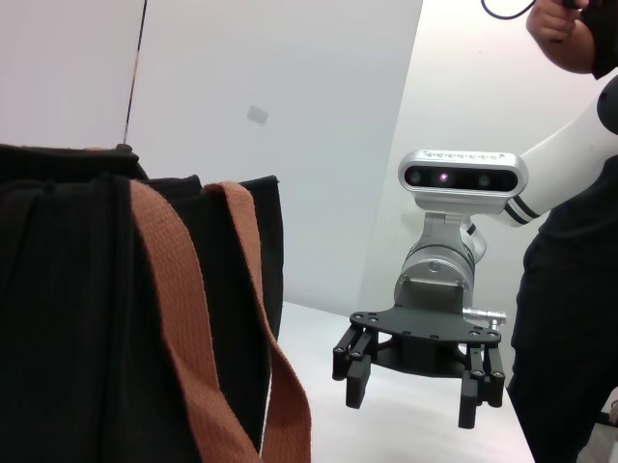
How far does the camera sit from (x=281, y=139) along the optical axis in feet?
3.03

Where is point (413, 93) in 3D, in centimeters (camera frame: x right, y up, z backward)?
(34.2, 43.5, -181.9)

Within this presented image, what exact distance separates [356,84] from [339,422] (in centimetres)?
53.7

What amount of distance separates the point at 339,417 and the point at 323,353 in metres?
0.17

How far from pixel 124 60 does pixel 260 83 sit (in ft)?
0.68

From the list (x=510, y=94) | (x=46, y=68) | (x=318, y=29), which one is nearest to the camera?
(x=46, y=68)

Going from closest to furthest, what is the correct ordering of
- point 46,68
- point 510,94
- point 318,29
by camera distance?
point 46,68 < point 318,29 < point 510,94

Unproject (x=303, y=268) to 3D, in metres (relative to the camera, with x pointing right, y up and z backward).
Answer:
(0.002, -0.056, -0.950)

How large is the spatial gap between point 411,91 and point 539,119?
0.40 meters

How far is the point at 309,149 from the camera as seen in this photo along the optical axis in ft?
3.04

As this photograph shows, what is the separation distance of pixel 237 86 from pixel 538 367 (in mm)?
705

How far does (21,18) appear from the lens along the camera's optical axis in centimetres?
67.3

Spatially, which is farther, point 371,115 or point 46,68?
point 371,115

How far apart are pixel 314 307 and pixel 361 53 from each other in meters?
0.41

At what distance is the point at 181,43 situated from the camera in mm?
909

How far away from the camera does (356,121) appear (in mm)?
917

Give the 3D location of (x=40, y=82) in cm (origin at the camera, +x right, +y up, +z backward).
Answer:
(-32.3, 18.7, -73.2)

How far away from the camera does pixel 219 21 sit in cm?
89.8

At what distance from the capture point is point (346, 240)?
949mm

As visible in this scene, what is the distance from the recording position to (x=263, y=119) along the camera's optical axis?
3.020 feet

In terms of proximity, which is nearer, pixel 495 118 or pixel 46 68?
pixel 46 68

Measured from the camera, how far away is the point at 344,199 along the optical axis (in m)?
0.94

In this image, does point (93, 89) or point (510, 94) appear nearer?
point (93, 89)
